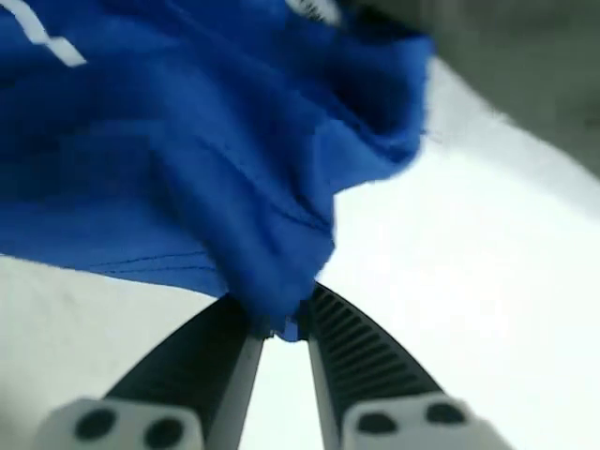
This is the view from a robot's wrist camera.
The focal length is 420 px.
The surface at (x=331, y=352) is at a depth of 0.10m.
Between the surface at (x=425, y=29) and the surface at (x=101, y=415), the one more in the foreground is the surface at (x=101, y=415).
Measured from the camera, the surface at (x=309, y=54) is 0.12m away.
Going straight from the surface at (x=425, y=29) to the surface at (x=331, y=352) covers 0.09m.
